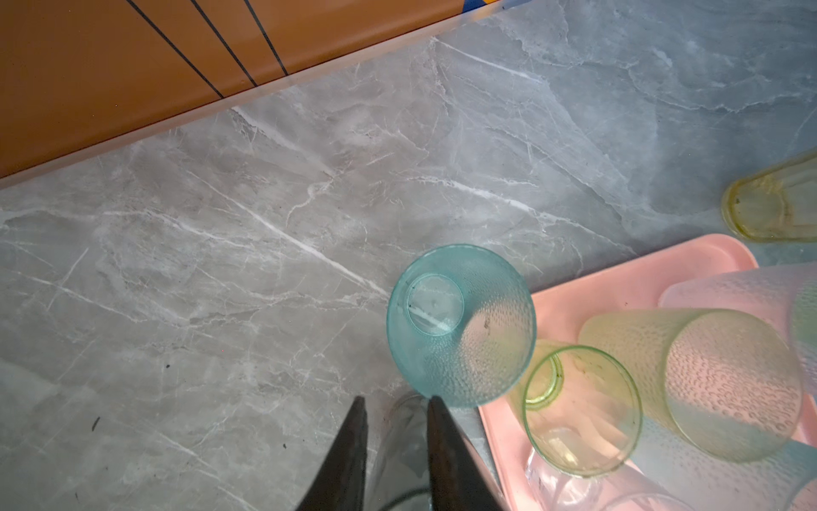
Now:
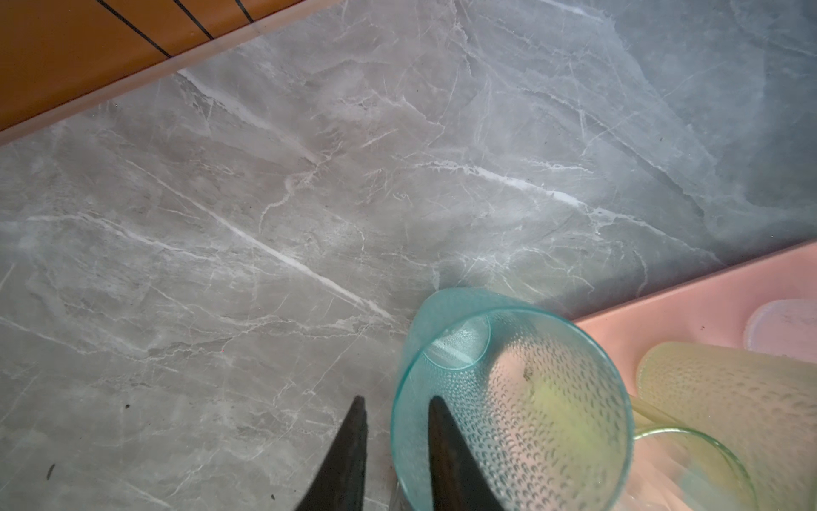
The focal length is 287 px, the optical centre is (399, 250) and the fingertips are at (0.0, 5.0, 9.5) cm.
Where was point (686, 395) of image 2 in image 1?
[612, 346]
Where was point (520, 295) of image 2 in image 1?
[487, 277]
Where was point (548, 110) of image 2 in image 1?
[504, 141]
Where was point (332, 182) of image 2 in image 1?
[344, 190]
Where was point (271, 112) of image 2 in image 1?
[300, 138]
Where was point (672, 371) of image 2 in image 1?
[603, 334]
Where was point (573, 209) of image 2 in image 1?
[525, 213]
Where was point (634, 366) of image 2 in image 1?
[576, 332]
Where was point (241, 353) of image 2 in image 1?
[265, 322]
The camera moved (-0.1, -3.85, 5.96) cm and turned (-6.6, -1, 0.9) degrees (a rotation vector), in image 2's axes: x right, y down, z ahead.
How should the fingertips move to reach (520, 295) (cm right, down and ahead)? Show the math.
In image 1: (487, 277)
Lens distortion: small
Corrected for the turn = (487, 277) rotated by (6.6, 1, -0.9) degrees = (492, 242)
Parallax in y = 242 − 295 = -53 px
Pixels from centre = 242 − 250 = -8 px
Depth = (focal length × move down − pixels from centre × move ahead) / parallax = (287 × (-3.85) − (-8) × 5.96) / (-53) = (-1104.95 − (-47.68)) / (-53) = -1057.27 / (-53) = 19.9 cm
Right of the camera ≈ 8.4 cm
Down from the camera ≈ 2.9 cm
From the fingertips = (right, down, depth) − fingertips = (8.4, 2.9, 19.9) − (0.0, 5.0, 9.5) = (8.4, -2.1, 10.4) cm
Would the fingertips close on that exact spot? no
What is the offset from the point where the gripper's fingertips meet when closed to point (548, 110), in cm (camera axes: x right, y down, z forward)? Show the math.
In image 1: (504, 141)
Lens distortion: small
Corrected for the turn = (504, 141) rotated by (6.6, 1, -0.9) degrees = (513, 99)
Parallax in x = 513 − 548 = -35 px
Pixels from centre = 513 − 399 = 114 px
Depth = (focal length × move right − pixels from centre × move ahead) / parallax = (287 × (-0.1) − 114 × 5.96) / (-35) = (-28.7 − 679.44) / (-35) = -708.14 / (-35) = 20.2 cm
Right of the camera ≈ 10.5 cm
Down from the camera ≈ -9.3 cm
From the fingertips = (right, down, depth) − fingertips = (10.5, -9.3, 20.2) − (0.0, 5.0, 9.5) = (10.5, -14.3, 10.7) cm
Would the fingertips close on that exact spot? no
